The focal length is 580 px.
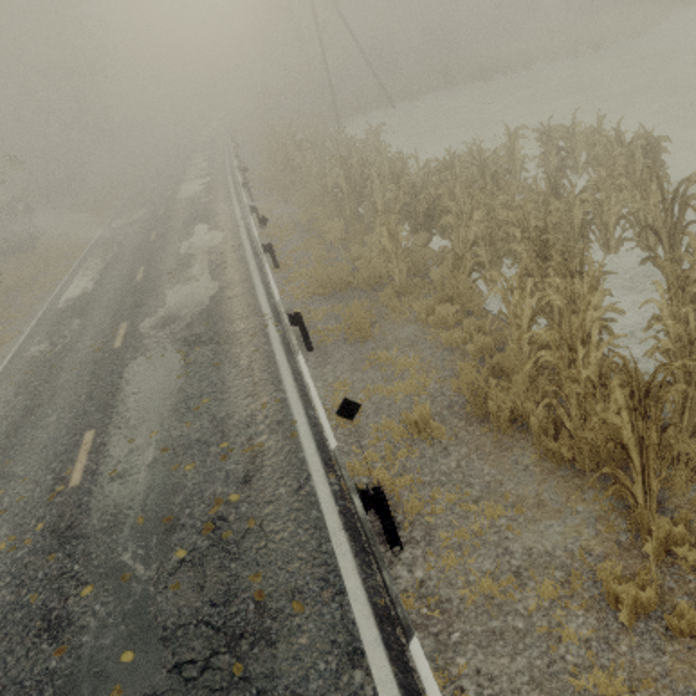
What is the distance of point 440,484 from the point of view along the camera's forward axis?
724cm

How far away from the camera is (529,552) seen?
6.16m

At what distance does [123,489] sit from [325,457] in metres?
3.01

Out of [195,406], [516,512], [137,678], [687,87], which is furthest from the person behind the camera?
[687,87]

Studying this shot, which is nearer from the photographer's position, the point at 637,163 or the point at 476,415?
the point at 476,415

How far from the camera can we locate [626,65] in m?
27.8

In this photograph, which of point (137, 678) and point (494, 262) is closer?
point (137, 678)

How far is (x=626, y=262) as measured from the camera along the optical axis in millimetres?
11520

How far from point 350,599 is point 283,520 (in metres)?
1.42

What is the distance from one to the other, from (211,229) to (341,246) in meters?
7.30

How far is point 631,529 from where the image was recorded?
6.12 meters

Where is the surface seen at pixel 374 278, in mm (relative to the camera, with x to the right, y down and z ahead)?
(503, -1550, 12506)

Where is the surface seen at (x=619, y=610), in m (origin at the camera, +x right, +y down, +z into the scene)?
(2.26, 2.19, 5.47)

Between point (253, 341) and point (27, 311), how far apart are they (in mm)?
12366

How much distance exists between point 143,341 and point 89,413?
278cm

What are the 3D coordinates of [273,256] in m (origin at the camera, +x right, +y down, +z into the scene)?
(-2.05, -2.47, 15.08)

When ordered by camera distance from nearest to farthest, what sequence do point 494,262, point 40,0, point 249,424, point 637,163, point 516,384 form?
1. point 516,384
2. point 249,424
3. point 494,262
4. point 637,163
5. point 40,0

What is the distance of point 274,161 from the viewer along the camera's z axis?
25574 mm

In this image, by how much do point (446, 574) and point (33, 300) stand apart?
19.7 meters

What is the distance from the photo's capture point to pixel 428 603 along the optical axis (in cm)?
590

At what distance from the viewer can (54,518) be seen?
812 centimetres

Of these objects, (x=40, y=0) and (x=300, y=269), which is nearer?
(x=300, y=269)
